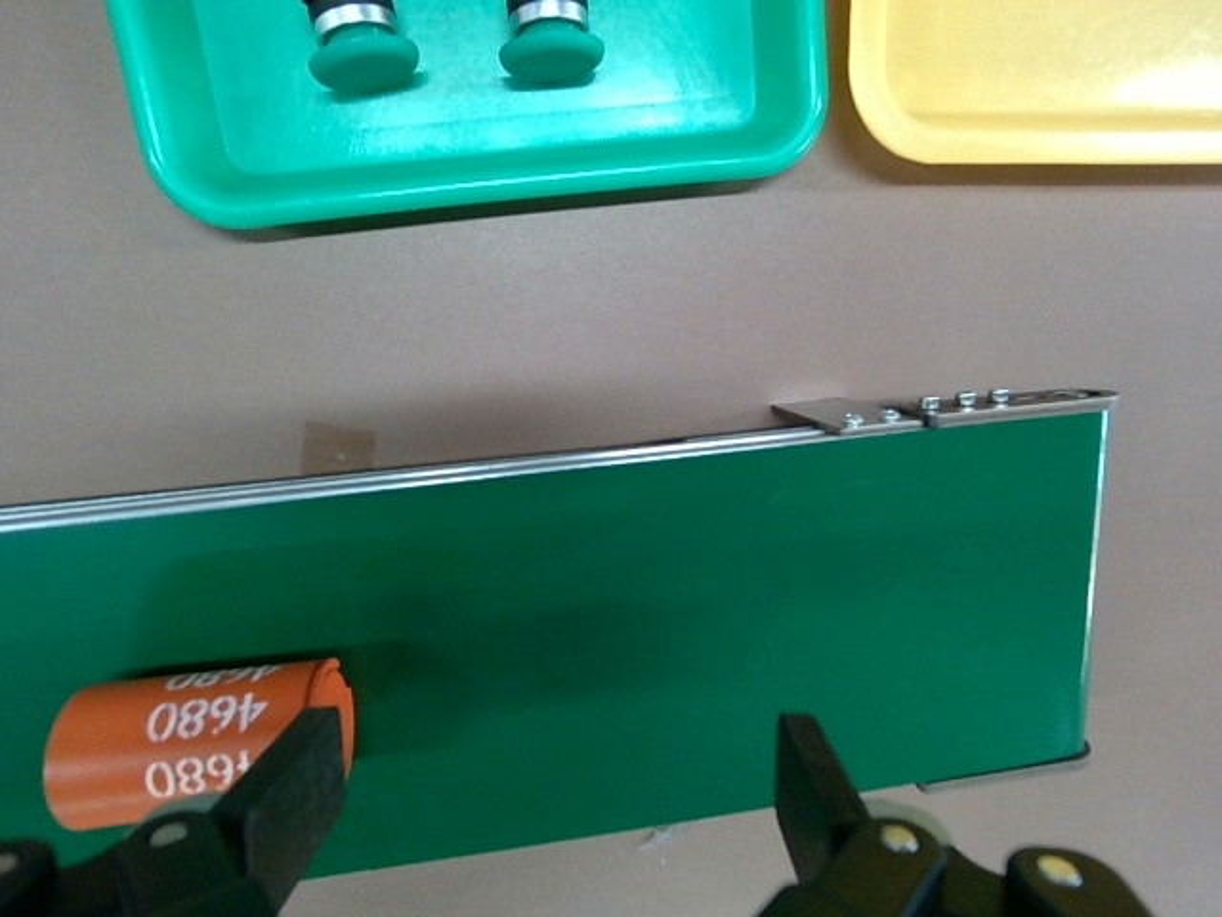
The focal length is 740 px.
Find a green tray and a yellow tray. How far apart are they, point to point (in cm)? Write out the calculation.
Green tray: at (707, 90), depth ≈ 29.9 cm
Yellow tray: at (961, 81), depth ≈ 30.9 cm
Offset across the image ≈ 10.9 cm
Depth offset = 30.9 - 29.9 = 1.0 cm
Distance = √(offset across the image² + depth offset²) = √(10.9² + 1.0²) = 10.9 cm
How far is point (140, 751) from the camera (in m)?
0.22
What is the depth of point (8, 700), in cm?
24.9
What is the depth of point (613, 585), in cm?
26.7
